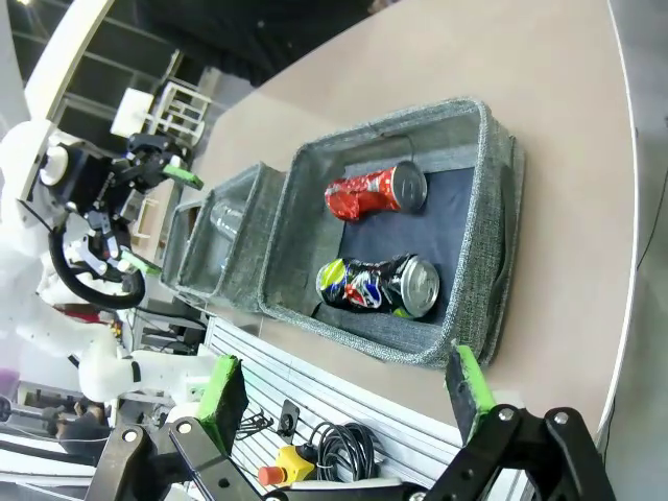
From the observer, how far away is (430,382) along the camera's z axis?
35.0 cm

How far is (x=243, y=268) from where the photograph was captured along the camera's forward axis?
20.44 inches

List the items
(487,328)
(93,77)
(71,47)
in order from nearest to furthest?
(487,328) < (71,47) < (93,77)

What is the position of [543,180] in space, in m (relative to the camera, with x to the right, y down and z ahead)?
(0.184, -0.069, 0.299)

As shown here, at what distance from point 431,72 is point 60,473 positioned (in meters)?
4.052

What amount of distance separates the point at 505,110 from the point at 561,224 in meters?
0.141

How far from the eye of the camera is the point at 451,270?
1.154 ft

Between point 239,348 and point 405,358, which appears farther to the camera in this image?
point 239,348

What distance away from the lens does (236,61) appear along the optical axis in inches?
38.95

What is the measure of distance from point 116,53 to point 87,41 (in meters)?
0.647

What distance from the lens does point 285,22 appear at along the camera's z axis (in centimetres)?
88.6

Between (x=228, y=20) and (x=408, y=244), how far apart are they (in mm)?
831

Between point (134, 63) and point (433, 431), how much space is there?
6.502m

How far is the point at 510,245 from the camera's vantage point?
30.4cm

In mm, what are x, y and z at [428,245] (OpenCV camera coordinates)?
(95, -12, 382)

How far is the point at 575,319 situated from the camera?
251 mm

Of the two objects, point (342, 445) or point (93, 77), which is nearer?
point (342, 445)

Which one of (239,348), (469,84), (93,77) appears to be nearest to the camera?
(469,84)

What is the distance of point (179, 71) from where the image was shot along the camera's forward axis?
5437 mm

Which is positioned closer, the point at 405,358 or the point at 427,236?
the point at 405,358

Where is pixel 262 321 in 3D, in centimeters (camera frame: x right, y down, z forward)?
(-12.2, 10.7, 61.9)

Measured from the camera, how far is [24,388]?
4.143 m

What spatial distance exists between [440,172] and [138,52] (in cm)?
644.7
